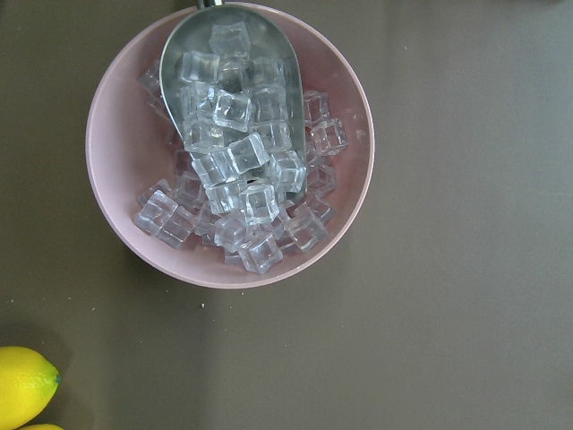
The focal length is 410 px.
(1) How far away from the viewer does point (61, 174) sit?
Solution: 38.0 centimetres
(2) Next: point (305, 201) or point (520, 25), which is closer to the camera?
Solution: Point (305, 201)
(3) Which is closer to where the photo was taken from, point (315, 80) or point (423, 39)?
Solution: Point (315, 80)
(4) distance camera point (123, 114)
Solution: 31.4 centimetres
(5) Check whether the distance from the camera to point (205, 283) is below 47 centimetres. Reply YES or NO.
Solution: YES
